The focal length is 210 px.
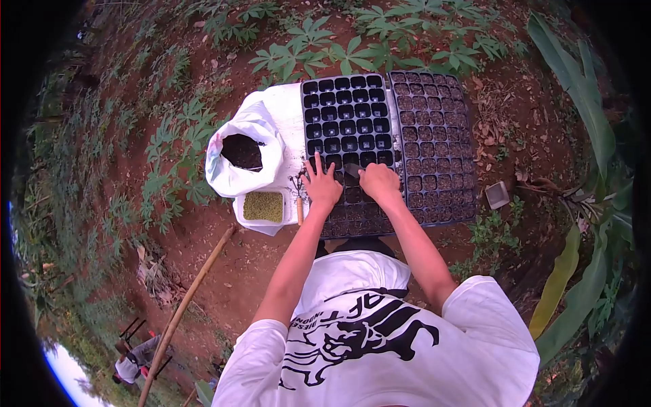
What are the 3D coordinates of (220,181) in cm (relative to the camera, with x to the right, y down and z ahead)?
(-32.4, -8.0, 55.3)

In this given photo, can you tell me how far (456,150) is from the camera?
57.1 cm

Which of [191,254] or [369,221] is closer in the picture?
[369,221]

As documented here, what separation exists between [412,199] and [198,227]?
5.938 ft

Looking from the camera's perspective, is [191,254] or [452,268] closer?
[452,268]

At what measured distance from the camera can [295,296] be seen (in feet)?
1.216

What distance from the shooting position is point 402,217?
0.412 metres

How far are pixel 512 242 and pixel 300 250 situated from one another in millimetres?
1060

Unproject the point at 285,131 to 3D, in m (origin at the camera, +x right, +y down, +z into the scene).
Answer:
(-0.152, -0.266, 0.667)

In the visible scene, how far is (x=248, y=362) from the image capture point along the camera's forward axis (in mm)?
204

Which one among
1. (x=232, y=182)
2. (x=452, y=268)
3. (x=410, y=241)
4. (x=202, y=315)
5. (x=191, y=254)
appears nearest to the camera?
(x=410, y=241)

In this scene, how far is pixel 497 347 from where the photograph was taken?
0.127 meters

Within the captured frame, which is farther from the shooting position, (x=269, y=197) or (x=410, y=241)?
(x=269, y=197)

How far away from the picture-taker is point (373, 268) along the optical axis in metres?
0.476

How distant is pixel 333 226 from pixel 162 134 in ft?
3.167

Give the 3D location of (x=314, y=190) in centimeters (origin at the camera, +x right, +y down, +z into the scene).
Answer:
(-4.2, -4.8, 54.0)

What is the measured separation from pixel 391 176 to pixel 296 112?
1.440 feet

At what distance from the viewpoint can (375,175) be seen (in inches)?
17.75

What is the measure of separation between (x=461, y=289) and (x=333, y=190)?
377mm

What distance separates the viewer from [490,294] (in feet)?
0.739

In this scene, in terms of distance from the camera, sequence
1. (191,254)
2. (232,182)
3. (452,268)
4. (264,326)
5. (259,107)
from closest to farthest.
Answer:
(264,326), (232,182), (259,107), (452,268), (191,254)

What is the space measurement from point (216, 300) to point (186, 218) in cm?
89.1

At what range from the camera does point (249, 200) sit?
0.686 m
